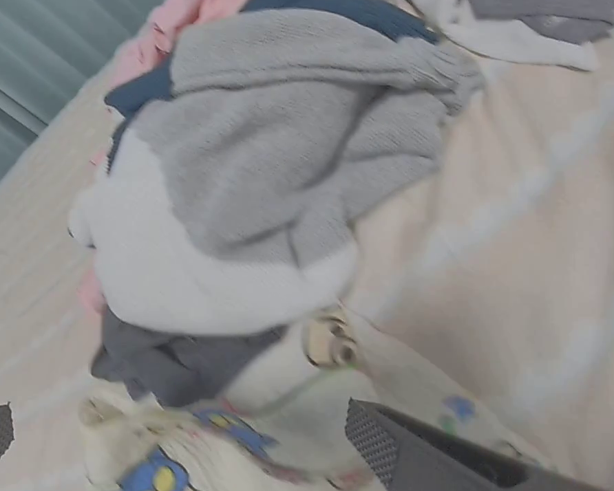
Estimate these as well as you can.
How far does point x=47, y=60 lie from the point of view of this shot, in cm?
78.2 cm
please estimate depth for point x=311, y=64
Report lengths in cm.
18.6 cm
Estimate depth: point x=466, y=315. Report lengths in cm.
17.0 cm
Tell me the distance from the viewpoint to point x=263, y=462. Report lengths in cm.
14.8 cm
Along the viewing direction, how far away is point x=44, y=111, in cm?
85.8 cm
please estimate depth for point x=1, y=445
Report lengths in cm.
6.2 cm
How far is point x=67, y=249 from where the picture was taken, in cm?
36.9 cm
